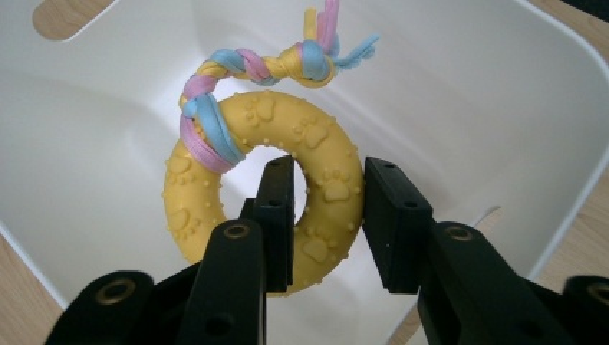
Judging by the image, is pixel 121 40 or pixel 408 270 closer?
pixel 408 270

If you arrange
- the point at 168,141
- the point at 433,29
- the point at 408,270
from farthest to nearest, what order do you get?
the point at 168,141 → the point at 433,29 → the point at 408,270

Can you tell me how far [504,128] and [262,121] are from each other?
0.128 metres

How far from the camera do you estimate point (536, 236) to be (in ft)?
0.323

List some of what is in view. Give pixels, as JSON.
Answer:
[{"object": "yellow ring toy", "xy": [326, 187]}, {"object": "braided rope", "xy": [237, 71]}]

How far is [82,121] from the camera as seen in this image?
8.77 inches

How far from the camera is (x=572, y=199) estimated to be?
0.312 ft

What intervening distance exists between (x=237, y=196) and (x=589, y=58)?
0.708ft

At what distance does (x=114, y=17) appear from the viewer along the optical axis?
20.8 centimetres

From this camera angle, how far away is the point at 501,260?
61 millimetres

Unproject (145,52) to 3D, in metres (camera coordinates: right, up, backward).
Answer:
(-0.123, 0.093, -0.242)

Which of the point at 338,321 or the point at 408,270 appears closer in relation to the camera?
the point at 408,270

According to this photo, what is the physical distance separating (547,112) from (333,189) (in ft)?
0.331

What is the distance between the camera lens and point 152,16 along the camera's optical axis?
0.750ft

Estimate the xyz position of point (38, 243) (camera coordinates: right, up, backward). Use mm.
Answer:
(-96, -26, -112)

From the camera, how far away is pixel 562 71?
11.5 centimetres

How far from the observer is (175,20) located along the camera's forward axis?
245 millimetres

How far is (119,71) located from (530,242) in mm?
271
